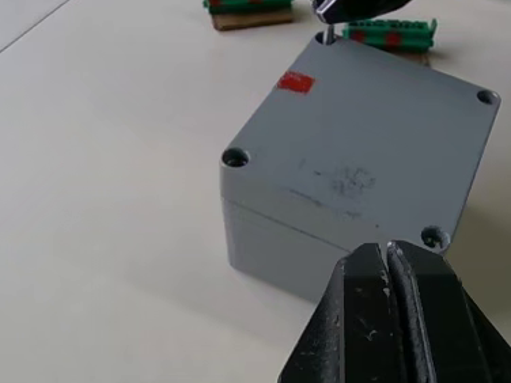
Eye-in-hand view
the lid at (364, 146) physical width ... 7.1 cm
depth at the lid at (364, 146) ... 16.8 cm
